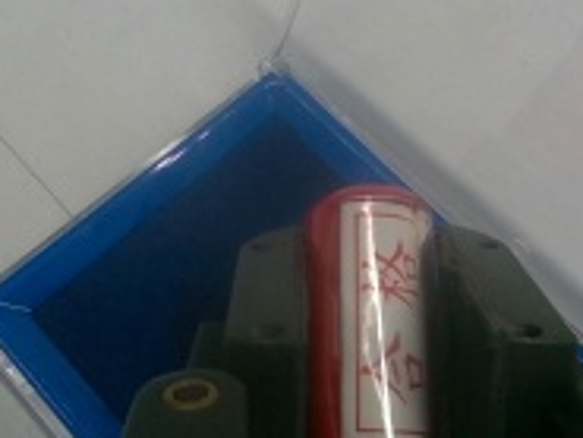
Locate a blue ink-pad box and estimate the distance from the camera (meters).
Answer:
[149, 297], 0.136 meters

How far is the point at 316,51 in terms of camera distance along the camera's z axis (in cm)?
17.8

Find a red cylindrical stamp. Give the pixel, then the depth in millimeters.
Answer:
(367, 379), 89 millimeters

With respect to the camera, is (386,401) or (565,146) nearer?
(386,401)

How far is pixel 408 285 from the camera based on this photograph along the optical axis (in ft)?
0.316

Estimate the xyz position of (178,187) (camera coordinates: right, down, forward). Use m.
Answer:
(-0.024, -0.006, 0.145)

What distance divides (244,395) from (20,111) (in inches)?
4.85

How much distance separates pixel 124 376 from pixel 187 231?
31mm

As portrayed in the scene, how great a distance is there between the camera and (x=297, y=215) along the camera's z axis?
5.66 inches

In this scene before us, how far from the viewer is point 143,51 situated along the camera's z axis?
176 mm

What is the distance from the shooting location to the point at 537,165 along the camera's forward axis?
166mm

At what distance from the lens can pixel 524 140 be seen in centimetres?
16.9

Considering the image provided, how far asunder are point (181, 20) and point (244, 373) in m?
0.127

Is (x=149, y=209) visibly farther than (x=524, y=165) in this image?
No

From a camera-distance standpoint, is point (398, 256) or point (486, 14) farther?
point (486, 14)

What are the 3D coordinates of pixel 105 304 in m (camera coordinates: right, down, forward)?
(-0.036, 0.017, 0.134)

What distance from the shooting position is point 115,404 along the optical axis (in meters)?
0.127

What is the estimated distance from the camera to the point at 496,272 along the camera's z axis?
8.9 cm
